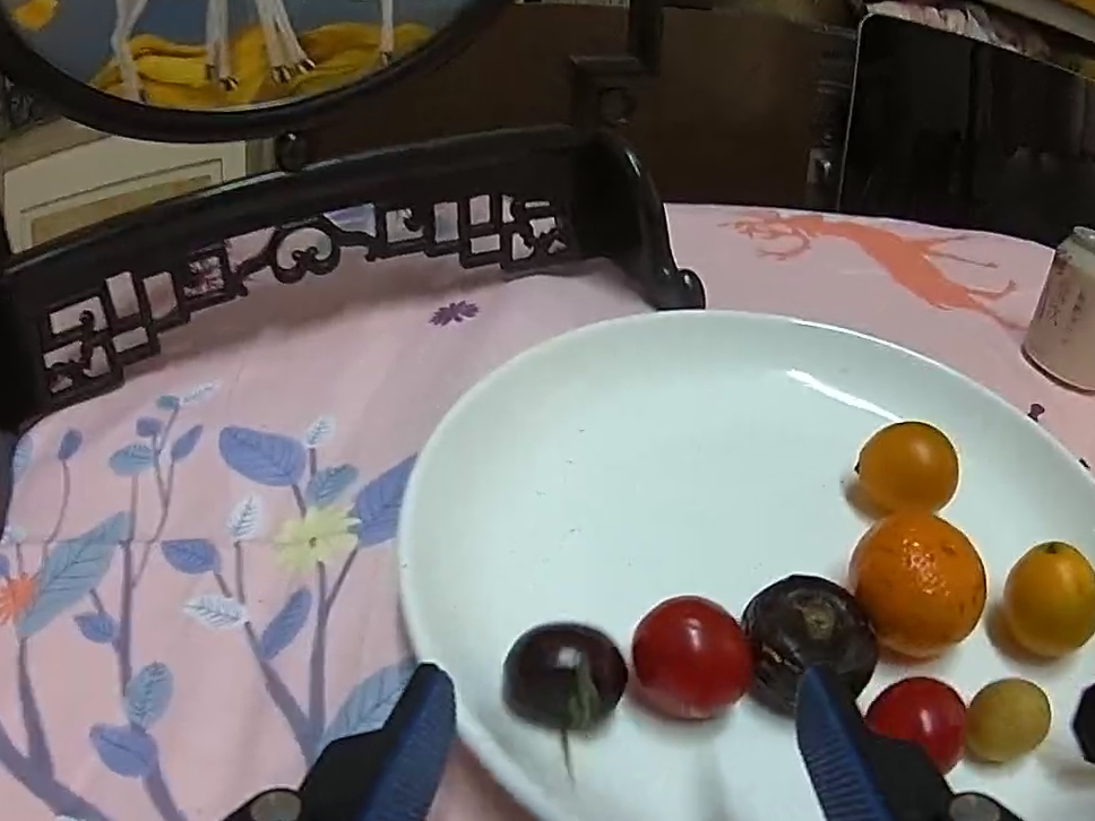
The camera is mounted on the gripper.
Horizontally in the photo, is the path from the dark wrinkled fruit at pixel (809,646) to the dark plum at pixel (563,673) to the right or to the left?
Left
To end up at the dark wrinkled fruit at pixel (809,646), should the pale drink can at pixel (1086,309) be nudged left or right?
Left
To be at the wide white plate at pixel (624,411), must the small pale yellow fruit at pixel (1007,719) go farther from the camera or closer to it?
Farther
